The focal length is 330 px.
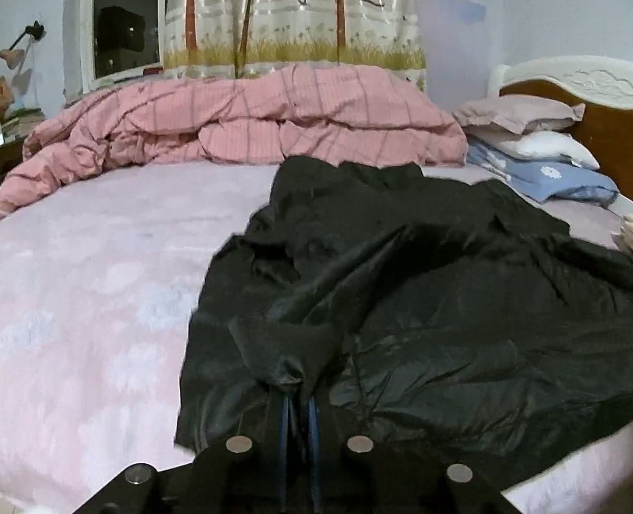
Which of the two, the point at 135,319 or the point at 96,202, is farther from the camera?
the point at 96,202

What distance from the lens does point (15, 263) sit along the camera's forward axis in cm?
33.7

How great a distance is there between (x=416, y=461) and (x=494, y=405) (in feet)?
0.324

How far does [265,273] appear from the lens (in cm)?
27.1

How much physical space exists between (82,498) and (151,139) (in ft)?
3.069

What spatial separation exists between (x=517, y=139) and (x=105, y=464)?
1062 mm

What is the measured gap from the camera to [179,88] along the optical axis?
786mm

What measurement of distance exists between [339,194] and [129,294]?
27.5cm

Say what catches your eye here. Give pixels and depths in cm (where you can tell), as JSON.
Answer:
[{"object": "tree-print curtain", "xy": [294, 3]}, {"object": "pink plaid duvet", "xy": [242, 124], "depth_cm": 78.0}, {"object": "window", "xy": [120, 24]}, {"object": "pink sheet", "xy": [30, 314], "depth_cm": 23.4}, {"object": "black garment", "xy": [453, 304], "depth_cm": 20.2}]

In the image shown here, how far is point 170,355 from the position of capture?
20.5 cm

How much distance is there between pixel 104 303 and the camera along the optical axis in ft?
0.863

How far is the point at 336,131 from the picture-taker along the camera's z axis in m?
0.745

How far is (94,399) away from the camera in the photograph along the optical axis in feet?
0.531

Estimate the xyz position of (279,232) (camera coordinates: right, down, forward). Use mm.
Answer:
(-37, -24, 324)

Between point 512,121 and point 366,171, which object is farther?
point 512,121

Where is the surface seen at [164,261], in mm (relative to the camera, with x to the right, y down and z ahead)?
(-170, 2, 337)

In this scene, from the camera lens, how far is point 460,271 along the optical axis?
0.739ft

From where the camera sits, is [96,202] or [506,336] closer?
[506,336]
